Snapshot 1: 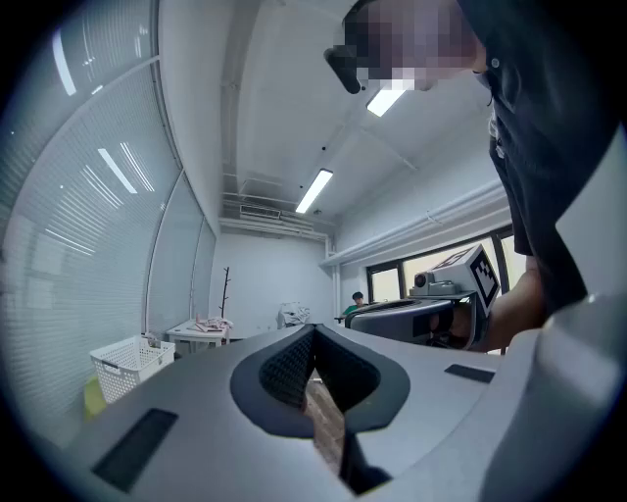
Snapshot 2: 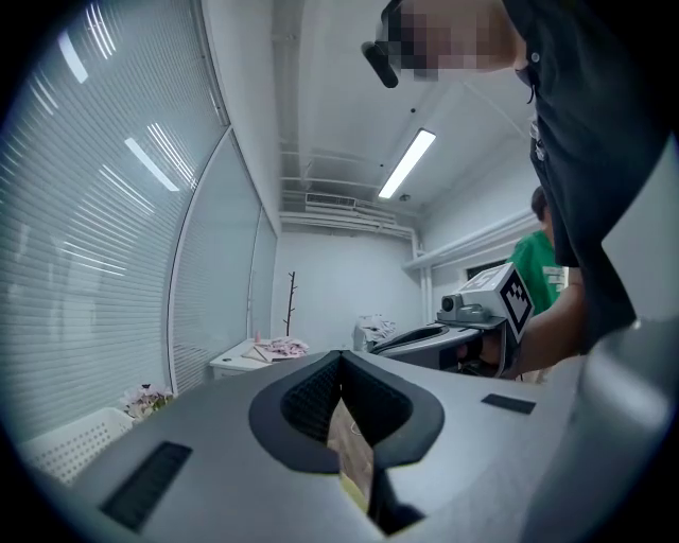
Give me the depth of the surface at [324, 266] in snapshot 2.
3.08 metres

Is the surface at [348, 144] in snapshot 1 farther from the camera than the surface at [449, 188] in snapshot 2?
no

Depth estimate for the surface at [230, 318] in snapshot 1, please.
2.82 metres

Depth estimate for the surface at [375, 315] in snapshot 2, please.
2.94 metres

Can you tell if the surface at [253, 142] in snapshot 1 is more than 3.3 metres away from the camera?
no

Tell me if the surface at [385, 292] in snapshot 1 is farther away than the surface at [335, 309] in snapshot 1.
no

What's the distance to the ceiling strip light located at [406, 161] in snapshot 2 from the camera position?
1.58 metres

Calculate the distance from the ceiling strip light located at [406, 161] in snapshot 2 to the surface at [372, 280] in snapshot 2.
2.20 metres

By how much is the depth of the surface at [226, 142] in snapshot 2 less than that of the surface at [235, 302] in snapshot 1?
2.16 metres

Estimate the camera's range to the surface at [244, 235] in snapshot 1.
3.46 metres

